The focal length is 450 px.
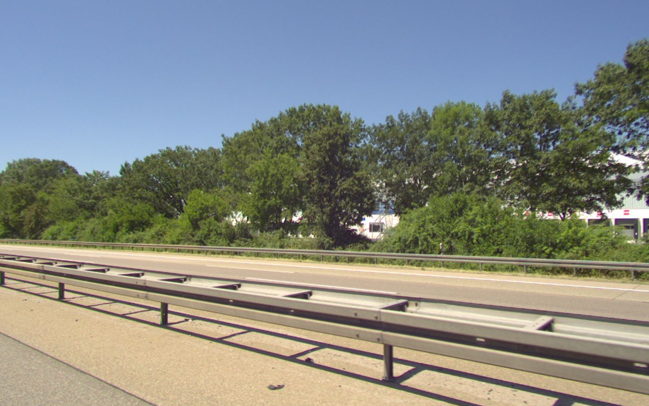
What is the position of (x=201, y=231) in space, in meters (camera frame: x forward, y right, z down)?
(40.44, -11.11, 2.47)

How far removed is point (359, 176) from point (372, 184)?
1.46 meters

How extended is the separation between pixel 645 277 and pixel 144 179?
58.6 m

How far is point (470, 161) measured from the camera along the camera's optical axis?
120ft

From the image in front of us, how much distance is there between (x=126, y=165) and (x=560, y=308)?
65986 mm

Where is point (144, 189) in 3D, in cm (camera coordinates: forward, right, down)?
(6678, -2684, -197)

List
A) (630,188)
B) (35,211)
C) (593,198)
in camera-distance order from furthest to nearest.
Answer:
(35,211)
(593,198)
(630,188)

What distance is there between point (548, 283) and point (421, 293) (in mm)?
7078

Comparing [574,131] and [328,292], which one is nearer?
[328,292]

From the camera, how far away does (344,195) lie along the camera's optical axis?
3071cm

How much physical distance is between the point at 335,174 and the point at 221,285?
18823mm

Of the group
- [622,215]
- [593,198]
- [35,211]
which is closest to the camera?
[593,198]

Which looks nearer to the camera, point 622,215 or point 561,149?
point 561,149

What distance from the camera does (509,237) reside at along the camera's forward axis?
24.3 m

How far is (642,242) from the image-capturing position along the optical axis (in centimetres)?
2147

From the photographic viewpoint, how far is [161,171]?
61.9 metres

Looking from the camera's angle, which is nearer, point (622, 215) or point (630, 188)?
point (630, 188)

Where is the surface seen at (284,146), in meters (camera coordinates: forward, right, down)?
(50.73, -4.51, -6.09)

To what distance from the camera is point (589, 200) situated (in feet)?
125

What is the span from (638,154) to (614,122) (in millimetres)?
3037

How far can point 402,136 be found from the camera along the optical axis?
41609 mm

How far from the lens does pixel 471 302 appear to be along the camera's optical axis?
10219 mm

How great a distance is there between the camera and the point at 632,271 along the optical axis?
20.0 meters
